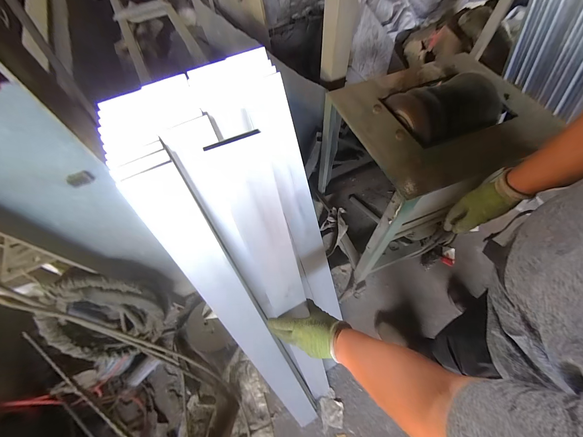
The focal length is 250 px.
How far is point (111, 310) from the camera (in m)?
0.730
